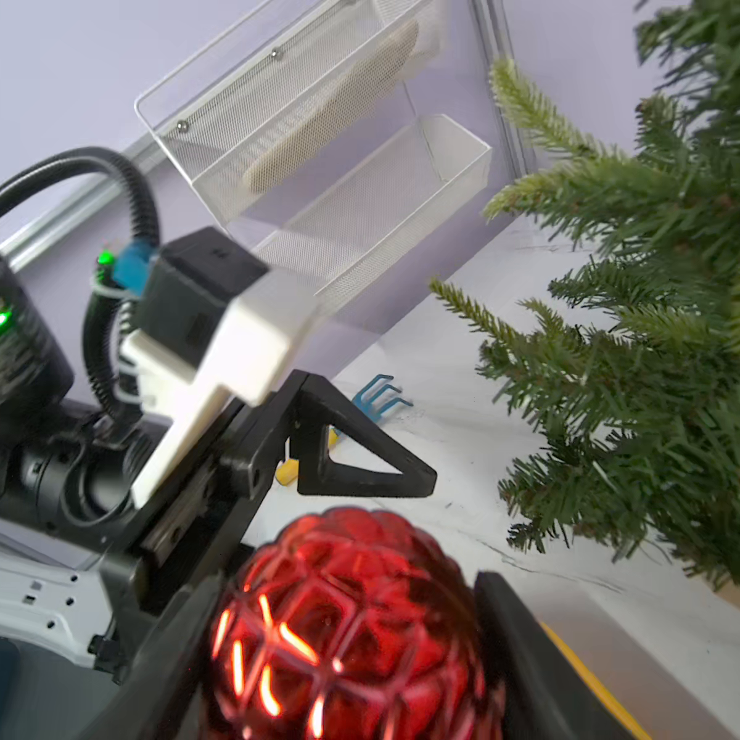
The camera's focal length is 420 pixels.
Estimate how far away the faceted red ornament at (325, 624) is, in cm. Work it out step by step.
Physical size ≈ 4.9 cm
Endpoints: (212, 624), (476, 624)
Size in pixels = 476 − 212 = 264 px
Distance = focal length × physical size / size in pixels = 420 × 4.9 / 264 = 7.8 cm
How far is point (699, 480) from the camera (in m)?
0.142
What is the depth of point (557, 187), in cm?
15.6
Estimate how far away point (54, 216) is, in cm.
47.7
